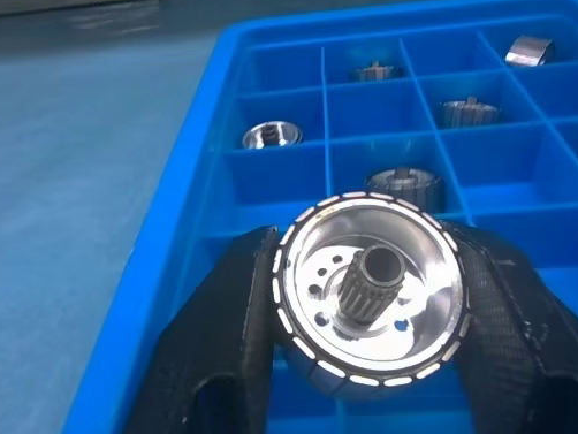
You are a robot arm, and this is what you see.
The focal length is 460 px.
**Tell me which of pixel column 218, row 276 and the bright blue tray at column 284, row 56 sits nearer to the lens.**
Pixel column 218, row 276.

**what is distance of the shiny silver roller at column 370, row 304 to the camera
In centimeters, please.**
I'd estimate 8.1 centimeters.

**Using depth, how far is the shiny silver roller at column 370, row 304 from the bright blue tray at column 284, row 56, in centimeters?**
~24.5 centimeters

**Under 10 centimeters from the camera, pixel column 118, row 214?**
No.

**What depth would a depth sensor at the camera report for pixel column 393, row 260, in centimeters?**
I'd estimate 8.2 centimeters.

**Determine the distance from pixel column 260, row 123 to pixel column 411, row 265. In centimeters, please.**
It comes to 19.1 centimeters.

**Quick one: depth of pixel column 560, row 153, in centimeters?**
19.4 centimeters or so.

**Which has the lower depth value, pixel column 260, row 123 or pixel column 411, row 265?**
Pixel column 411, row 265 is closest.

